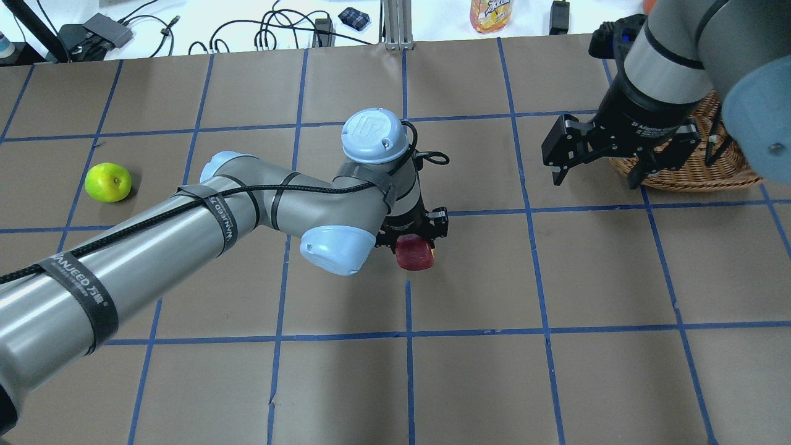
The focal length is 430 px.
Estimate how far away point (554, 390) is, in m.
0.735
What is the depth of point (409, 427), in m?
0.718
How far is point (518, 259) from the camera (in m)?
0.832
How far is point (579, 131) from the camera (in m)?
0.456
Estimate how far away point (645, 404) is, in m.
0.718
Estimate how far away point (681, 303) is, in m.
0.780
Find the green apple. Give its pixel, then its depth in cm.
(107, 183), 87.5 cm
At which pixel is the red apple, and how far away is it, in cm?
(413, 252), 75.3 cm
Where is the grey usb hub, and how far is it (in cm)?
(112, 31), 122.6 cm
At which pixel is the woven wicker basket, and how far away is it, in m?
(720, 167), 0.871 m
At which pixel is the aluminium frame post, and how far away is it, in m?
(397, 14), 0.972 m
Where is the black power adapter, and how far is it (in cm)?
(559, 11), 117.8 cm
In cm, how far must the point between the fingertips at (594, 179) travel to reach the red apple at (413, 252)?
32.3
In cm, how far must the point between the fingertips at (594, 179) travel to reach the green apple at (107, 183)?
89.9
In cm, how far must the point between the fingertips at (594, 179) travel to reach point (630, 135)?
13.4
